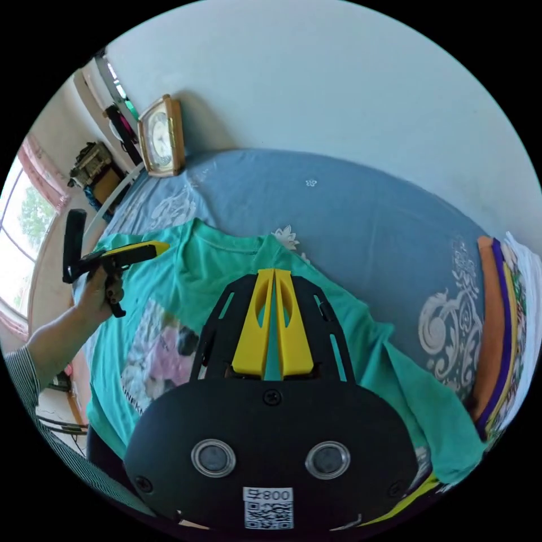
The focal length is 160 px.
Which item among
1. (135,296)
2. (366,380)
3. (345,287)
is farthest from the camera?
(135,296)

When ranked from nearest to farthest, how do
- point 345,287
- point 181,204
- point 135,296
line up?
point 345,287 < point 135,296 < point 181,204

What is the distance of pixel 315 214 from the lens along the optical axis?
386 millimetres

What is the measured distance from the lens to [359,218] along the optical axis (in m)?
0.355

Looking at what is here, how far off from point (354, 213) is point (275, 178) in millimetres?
280

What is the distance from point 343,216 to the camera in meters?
0.366

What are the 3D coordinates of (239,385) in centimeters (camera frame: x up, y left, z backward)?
(-3.9, 1.2, -4.8)

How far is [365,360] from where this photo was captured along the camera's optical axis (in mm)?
237

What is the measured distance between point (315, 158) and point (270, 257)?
0.450m

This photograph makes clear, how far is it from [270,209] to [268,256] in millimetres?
160

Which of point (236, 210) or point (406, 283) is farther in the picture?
point (236, 210)

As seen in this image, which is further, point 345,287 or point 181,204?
point 181,204

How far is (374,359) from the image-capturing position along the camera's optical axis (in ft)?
0.744

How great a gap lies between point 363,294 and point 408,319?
0.382 ft

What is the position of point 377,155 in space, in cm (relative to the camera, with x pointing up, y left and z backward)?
(46.9, -40.5, -42.9)

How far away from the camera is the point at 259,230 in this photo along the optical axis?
40.2 centimetres

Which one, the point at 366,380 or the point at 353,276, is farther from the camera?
the point at 353,276

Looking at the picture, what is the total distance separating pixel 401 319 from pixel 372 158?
0.584 metres

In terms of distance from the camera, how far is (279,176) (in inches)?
18.48

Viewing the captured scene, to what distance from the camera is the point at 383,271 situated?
0.971 feet

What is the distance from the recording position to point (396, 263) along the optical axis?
0.296m

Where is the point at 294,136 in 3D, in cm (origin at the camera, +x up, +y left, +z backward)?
(61.6, -9.1, -53.6)

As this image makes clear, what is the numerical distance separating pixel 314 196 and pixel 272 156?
31.5cm
